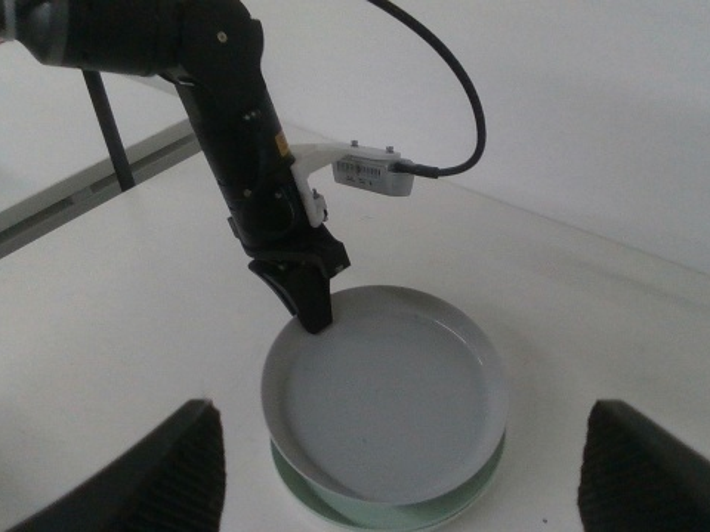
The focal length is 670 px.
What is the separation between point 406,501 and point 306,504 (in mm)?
72

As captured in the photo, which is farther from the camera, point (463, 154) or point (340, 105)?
point (340, 105)

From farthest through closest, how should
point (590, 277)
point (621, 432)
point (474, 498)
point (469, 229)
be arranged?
point (469, 229)
point (590, 277)
point (474, 498)
point (621, 432)

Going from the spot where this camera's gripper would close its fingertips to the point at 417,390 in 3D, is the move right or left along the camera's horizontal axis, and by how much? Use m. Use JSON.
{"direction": "right", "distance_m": 0.040}

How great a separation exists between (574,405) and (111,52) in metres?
0.43

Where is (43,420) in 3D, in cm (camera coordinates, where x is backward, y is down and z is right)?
(-57.1, 13.1, -26.4)

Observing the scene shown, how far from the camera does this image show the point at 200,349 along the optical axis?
2.050ft

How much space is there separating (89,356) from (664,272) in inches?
22.17

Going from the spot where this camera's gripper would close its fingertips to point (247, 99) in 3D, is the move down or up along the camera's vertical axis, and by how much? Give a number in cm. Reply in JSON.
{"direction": "up", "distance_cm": 13.5}

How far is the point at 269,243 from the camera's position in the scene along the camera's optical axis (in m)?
0.47

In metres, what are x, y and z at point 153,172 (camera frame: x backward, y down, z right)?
(-0.996, -0.139, -0.299)

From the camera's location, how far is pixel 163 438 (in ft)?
0.32

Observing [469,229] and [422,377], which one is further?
[469,229]

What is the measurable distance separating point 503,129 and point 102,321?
1.530ft

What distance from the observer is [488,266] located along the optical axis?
27.22 inches

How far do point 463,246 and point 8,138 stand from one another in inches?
27.05

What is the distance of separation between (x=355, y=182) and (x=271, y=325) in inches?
7.84

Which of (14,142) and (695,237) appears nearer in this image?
(695,237)

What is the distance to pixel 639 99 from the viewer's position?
0.62 metres

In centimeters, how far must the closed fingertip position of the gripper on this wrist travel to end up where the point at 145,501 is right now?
4.9

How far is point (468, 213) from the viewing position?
2.520ft

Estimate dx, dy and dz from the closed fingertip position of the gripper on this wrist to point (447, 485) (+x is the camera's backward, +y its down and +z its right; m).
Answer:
(-0.337, 0.117, 0.055)

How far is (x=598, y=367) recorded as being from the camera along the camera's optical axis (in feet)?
1.89

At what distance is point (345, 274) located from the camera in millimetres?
699

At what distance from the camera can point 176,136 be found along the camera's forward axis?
3.350ft

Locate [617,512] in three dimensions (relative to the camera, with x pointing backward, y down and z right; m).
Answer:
(-0.103, 0.038, 0.040)

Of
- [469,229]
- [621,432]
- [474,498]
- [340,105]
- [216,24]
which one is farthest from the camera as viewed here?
[340,105]
